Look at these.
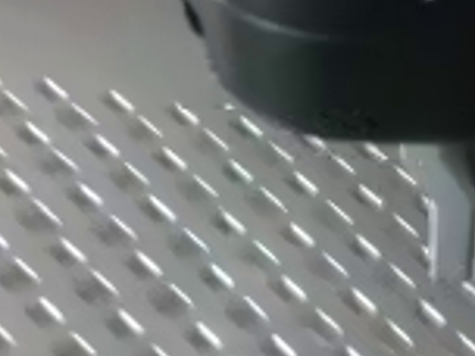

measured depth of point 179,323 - 256mm.
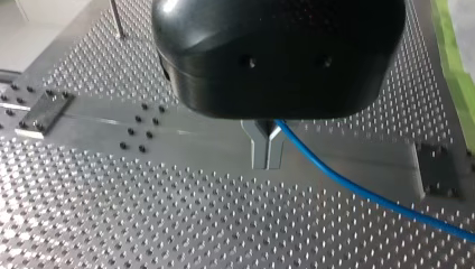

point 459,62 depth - 686mm.
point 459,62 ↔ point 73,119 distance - 736mm.
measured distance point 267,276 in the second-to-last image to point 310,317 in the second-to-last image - 18mm.
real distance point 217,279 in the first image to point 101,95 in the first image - 79mm.
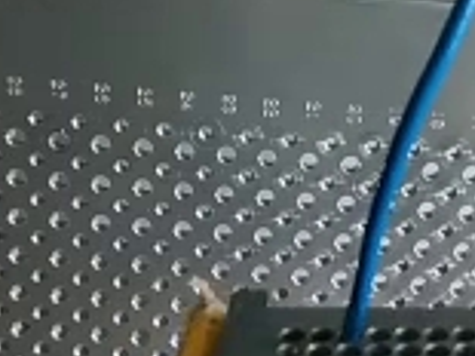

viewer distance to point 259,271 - 467mm.
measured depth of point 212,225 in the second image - 448mm.
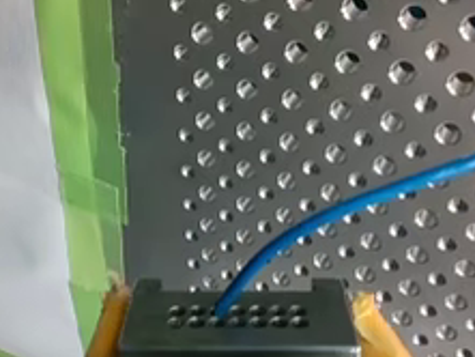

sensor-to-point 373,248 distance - 285mm.
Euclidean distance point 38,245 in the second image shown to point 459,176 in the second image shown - 585mm.
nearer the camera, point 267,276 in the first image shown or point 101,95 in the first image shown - Point 267,276 in the first image shown.
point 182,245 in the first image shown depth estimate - 274mm.
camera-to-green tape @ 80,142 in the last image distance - 328mm.
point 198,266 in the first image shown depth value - 268mm.
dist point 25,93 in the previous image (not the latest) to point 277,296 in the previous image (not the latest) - 155mm.
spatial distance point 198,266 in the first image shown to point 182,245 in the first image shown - 9mm.
